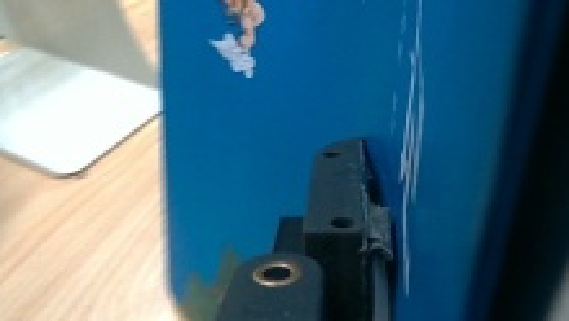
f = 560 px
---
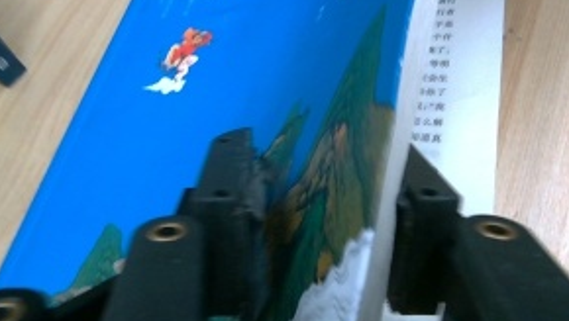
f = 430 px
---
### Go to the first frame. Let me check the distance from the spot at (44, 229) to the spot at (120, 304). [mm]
62 mm

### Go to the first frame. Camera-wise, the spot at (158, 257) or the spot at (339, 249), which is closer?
the spot at (339, 249)

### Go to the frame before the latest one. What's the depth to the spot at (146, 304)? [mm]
235 mm

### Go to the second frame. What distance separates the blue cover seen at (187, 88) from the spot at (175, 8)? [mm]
48 mm

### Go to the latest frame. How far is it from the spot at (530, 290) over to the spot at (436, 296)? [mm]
25 mm

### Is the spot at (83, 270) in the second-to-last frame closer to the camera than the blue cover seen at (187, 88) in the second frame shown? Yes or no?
no

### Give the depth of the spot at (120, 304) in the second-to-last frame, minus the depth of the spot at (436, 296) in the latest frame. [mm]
153 mm

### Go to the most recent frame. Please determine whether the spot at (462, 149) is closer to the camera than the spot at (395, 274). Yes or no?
no

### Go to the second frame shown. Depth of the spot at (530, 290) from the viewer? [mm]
60 mm

